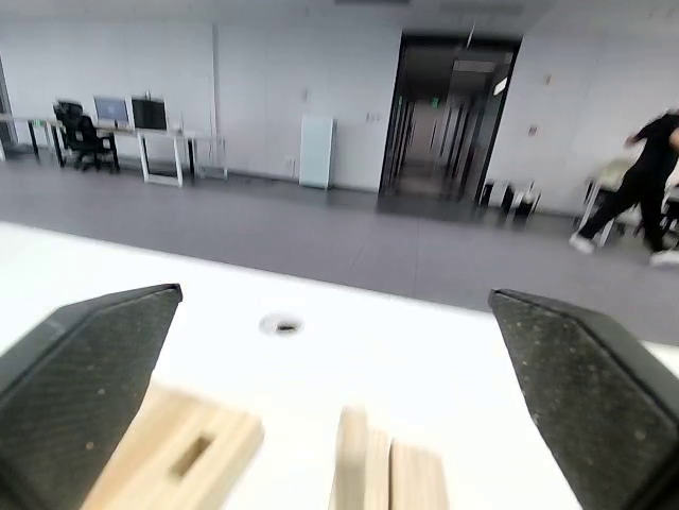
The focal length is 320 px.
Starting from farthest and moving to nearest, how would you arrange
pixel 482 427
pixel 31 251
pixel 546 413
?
pixel 31 251, pixel 482 427, pixel 546 413

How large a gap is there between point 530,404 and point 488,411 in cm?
28.5

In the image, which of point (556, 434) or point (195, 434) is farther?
point (195, 434)

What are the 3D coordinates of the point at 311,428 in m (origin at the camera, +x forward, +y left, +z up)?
(0.279, 0.023, -0.135)

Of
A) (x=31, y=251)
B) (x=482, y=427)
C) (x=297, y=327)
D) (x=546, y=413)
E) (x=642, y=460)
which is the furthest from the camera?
(x=31, y=251)

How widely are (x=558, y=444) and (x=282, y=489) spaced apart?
219 millimetres

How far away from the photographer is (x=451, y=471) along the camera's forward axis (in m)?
0.255

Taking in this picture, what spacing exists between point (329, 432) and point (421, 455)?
0.254 feet

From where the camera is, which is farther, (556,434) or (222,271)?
(222,271)

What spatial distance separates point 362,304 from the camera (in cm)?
48.7

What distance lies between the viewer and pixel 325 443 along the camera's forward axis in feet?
0.877

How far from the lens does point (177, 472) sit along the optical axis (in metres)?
0.216

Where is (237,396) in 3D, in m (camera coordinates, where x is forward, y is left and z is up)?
(0.304, 0.095, -0.116)

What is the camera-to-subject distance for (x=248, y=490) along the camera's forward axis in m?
0.226

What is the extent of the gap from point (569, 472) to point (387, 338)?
1.168 ft

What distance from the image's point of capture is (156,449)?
0.224 metres

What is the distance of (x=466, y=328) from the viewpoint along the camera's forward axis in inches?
17.76

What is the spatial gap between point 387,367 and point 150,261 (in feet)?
1.453

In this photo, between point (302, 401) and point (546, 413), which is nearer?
point (546, 413)

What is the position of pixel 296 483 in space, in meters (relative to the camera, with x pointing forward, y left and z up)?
(0.233, 0.030, -0.152)

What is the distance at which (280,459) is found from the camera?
250 mm

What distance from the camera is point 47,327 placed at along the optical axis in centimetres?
5.7
